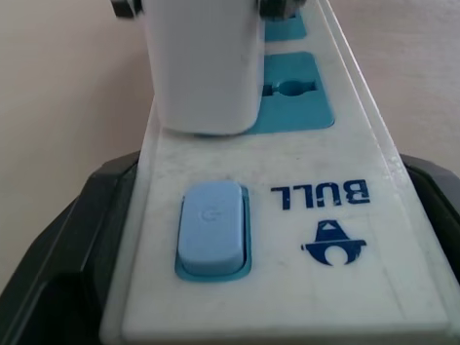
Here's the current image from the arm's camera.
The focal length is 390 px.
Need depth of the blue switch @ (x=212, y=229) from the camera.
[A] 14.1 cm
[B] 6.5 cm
B
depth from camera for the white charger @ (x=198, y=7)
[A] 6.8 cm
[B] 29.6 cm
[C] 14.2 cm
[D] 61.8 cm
A
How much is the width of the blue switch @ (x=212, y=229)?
1.1 cm.
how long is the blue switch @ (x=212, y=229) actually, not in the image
1.7 cm.
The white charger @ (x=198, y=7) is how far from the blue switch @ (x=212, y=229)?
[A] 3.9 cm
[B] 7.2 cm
A
